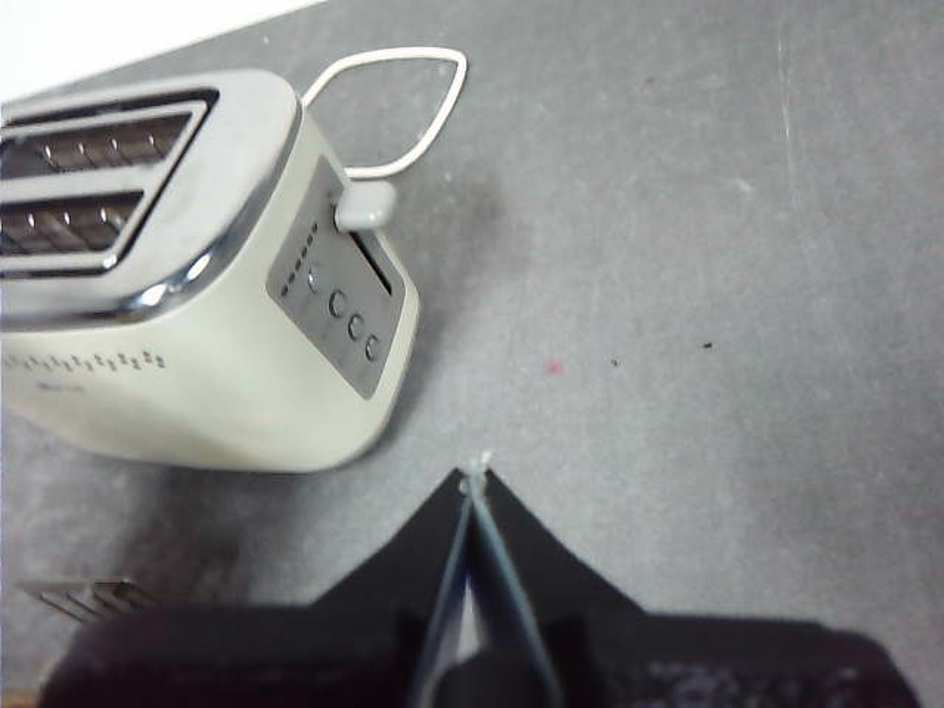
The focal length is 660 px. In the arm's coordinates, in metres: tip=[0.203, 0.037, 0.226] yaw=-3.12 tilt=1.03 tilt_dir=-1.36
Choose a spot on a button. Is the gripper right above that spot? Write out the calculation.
Button: pixel (356, 325)
Going straight down, the gripper lands at: (619, 682)
Error right in the picture ≈ -0.108 m
Error up in the picture ≈ 0.158 m
Picture right, in the arm's axes = (cos(yaw), sin(yaw)) = (cos(-3.12), sin(-3.12)) = (-1.000, -0.022)
Picture up, in the arm's axes = (-sin(yaw), cos(yaw)) = (0.022, -1.000)
Move = error right × picture right + error up × picture up = -0.108 × (-1.000, -0.022) + 0.158 × (0.022, -1.000) = (0.111, -0.156) m
Target = tip + move = (0.203, 0.037) + (0.111, -0.156) = (0.314, -0.119) m
Distance to move = √(0.111² + (-0.156)²) = 0.191 m
Lined up (within 0.02 m)? 0.191 ≥ 0.02, so no
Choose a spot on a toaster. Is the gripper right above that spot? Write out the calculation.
Toaster: pixel (211, 303)
Going straight down, the gripper lands at: (619, 682)
Error right in the picture ≈ -0.129 m
Error up in the picture ≈ 0.116 m
Picture right, in the arm's axes = (cos(yaw), sin(yaw)) = (cos(-3.12), sin(-3.12)) = (-1.000, -0.022)
Picture up, in the arm's axes = (-sin(yaw), cos(yaw)) = (0.022, -1.000)
Move = error right × picture right + error up × picture up = -0.129 × (-1.000, -0.022) + 0.116 × (0.022, -1.000) = (0.132, -0.113) m
Target = tip + move = (0.203, 0.037) + (0.132, -0.113) = (0.335, -0.076) m
Distance to move = √(0.132² + (-0.113)²) = 0.174 m
Lined up (within 0.02 m)? 0.174 ≥ 0.02, so no
